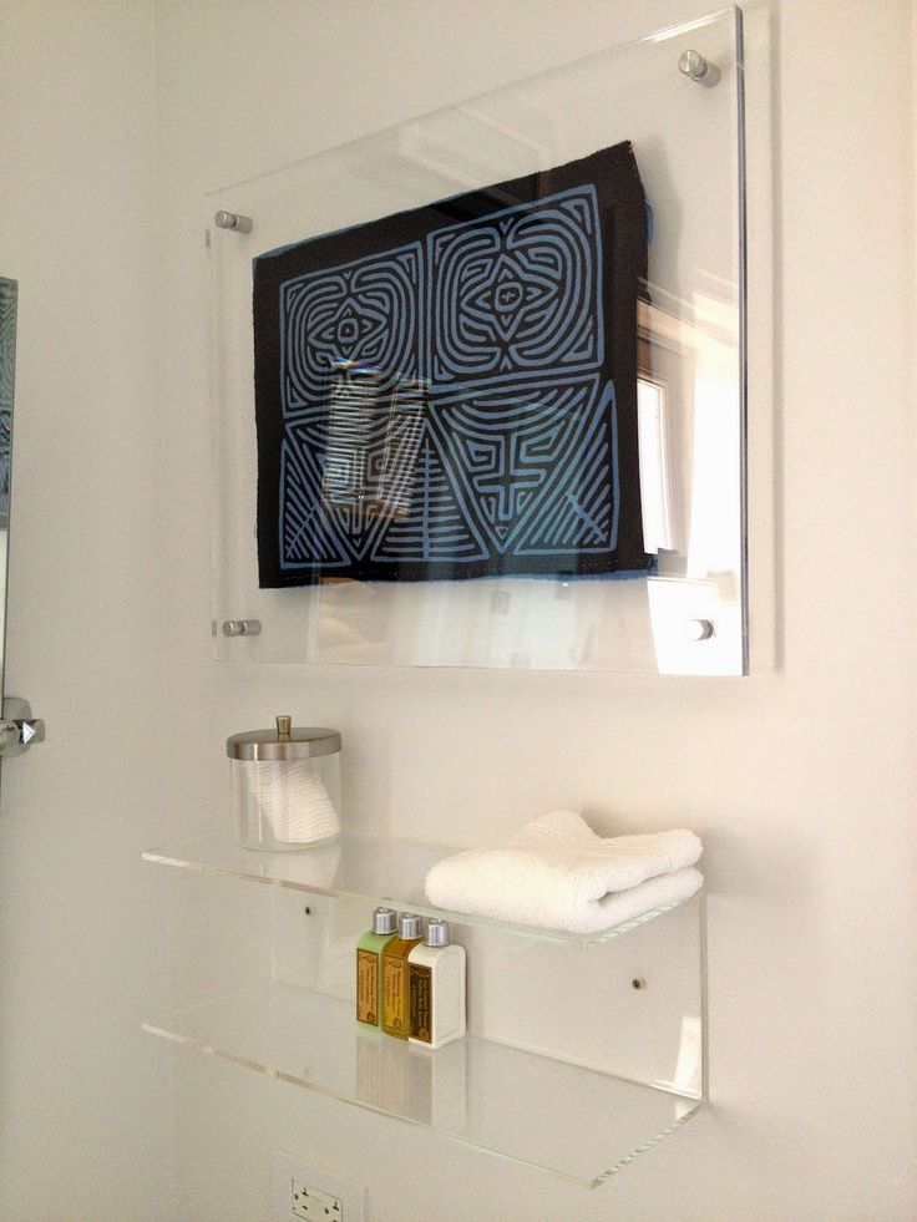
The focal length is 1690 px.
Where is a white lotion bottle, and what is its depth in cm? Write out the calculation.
Pixel: (436, 988)
Edges: (435, 1046), (437, 917)
Size in pixels = √((437 - 435)² + (1046 - 917)²) = 129 px
True size ≈ 10.6 cm
Depth = focal length × true size / size in pixels = 1690 × 10.6 / 129 = 138.9 cm
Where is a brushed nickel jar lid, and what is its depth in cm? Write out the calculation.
Pixel: (283, 743)
Edges: (226, 746), (339, 739)
Size in pixels = √((339 - 226)² + (746 - 739)²) = 113 px
True size ≈ 9.6 cm
Depth = focal length × true size / size in pixels = 1690 × 9.6 / 113 = 143.6 cm
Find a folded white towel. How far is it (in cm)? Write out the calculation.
Pixel: (568, 876)
Edges: (426, 883), (695, 871)
Size in pixels = √((695 - 426)² + (883 - 871)²) = 269 px
True size ≈ 19.4 cm
Depth = focal length × true size / size in pixels = 1690 × 19.4 / 269 = 121.9 cm
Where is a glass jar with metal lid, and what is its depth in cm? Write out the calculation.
Pixel: (285, 786)
Edges: (282, 851), (287, 716)
Size in pixels = √((287 - 282)² + (851 - 716)²) = 135 px
True size ≈ 11.5 cm
Depth = focal length × true size / size in pixels = 1690 × 11.5 / 135 = 144.0 cm
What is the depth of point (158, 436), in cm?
167.6
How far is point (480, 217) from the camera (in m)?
1.360
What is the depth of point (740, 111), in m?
1.237
